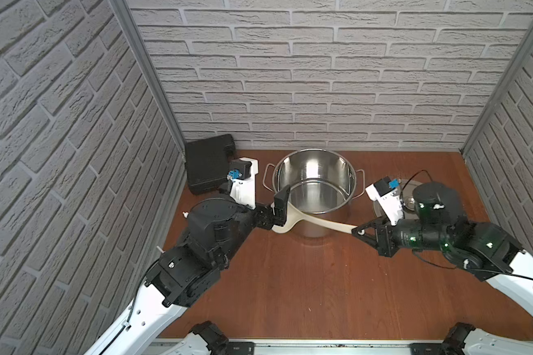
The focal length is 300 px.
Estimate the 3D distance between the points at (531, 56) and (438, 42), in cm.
28.8
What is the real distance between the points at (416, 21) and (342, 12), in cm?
22.6
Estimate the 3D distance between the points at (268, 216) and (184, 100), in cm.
76.3
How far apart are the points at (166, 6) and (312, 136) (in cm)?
64.4
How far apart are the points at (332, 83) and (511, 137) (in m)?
0.635
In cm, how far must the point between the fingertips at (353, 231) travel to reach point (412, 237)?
14.1
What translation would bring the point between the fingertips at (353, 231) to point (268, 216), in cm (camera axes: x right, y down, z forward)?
-17.2, -4.7, -9.3
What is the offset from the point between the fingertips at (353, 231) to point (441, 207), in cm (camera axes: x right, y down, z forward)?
11.7, -7.0, -17.3
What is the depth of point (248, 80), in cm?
103.1
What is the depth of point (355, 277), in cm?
90.2
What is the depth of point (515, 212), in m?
0.976
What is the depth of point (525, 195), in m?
0.927
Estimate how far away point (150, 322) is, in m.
0.415
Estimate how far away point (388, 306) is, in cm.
84.3
